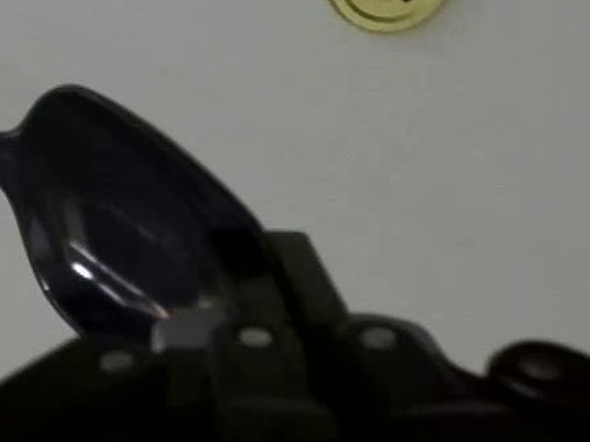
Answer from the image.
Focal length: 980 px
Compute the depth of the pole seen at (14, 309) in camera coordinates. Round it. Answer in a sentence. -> I don't see any pole in this image.
